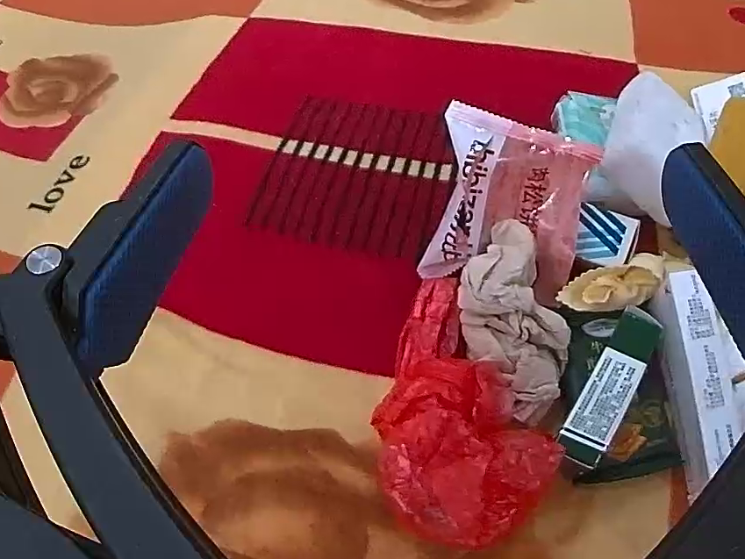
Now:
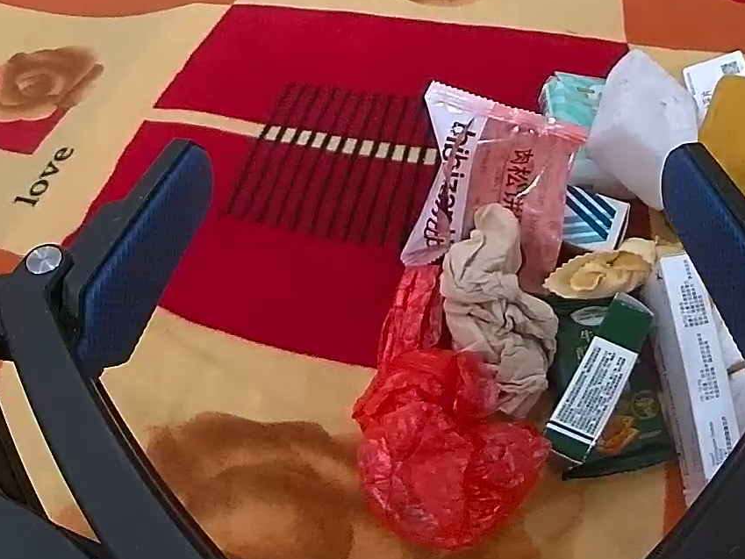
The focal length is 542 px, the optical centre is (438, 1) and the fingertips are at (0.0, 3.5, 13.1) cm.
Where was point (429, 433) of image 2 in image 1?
[449, 439]
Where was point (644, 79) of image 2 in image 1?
[656, 101]
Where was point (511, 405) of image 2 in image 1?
[525, 413]
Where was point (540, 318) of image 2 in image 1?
[553, 329]
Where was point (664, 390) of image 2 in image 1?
[671, 400]
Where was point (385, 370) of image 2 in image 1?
[405, 379]
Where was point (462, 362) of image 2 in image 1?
[480, 372]
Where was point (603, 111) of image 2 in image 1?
[615, 131]
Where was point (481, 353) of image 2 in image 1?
[497, 362]
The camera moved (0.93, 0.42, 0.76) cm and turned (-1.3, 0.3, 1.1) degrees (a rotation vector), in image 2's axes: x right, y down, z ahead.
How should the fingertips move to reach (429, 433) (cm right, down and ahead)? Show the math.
In image 1: (449, 439)
Lens distortion: too large to triangulate
Depth ~ 14.1 cm
Right of the camera ~ -0.3 cm
Down from the camera ~ 14.7 cm
From the fingertips = (right, down, depth) - fingertips = (-0.3, 14.7, 14.1) - (0.0, 3.5, 13.1) = (-0.3, 11.2, 1.0) cm
Would the fingertips close on that exact spot? no
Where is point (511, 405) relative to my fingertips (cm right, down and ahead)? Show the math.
In image 1: (525, 413)
Lens distortion: too large to triangulate
Depth ~ 17.0 cm
Right of the camera ~ 2.9 cm
Down from the camera ~ 16.1 cm
From the fingertips = (right, down, depth) - fingertips = (2.9, 16.1, 17.0) - (0.0, 3.5, 13.1) = (2.9, 12.6, 3.9) cm
Would the fingertips close on that exact spot? no
